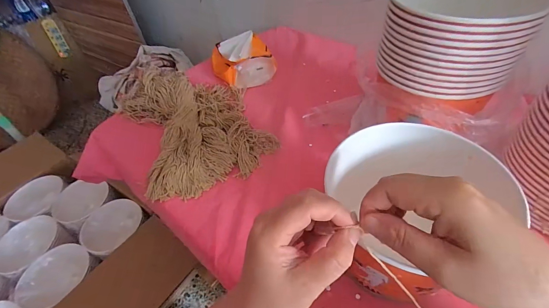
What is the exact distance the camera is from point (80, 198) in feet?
2.93

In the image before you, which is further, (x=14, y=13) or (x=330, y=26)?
(x=14, y=13)

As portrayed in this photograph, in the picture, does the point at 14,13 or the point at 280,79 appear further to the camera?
the point at 14,13

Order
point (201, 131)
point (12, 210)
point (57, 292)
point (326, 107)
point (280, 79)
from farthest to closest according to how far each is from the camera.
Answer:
point (12, 210) > point (57, 292) > point (280, 79) > point (326, 107) > point (201, 131)

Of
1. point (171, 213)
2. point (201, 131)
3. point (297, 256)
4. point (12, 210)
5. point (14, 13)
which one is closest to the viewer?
point (297, 256)

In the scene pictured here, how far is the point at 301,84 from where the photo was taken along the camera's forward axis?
594 mm

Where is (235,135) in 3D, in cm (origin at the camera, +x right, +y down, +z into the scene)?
(-6.7, -3.2, 46.8)

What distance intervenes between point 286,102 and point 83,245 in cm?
66.5

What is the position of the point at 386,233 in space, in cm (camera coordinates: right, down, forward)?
(7.2, 5.1, 17.6)

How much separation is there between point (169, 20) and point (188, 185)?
4.432 ft

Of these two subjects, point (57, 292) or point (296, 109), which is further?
point (57, 292)

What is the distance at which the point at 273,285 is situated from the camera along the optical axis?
0.19m

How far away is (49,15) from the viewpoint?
71.47 inches

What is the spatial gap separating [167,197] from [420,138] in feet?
1.18

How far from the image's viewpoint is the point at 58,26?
179.9 cm

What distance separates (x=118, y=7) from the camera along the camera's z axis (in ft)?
5.25

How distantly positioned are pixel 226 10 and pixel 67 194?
0.84m

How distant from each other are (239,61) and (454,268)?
1.822 ft

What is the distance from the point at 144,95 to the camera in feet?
1.87

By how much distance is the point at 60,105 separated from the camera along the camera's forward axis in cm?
203.9

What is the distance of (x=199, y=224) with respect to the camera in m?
0.40

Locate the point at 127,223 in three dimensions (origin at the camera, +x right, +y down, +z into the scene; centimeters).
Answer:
(-45.2, 21.3, 84.1)

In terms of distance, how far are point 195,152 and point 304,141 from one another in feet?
0.61
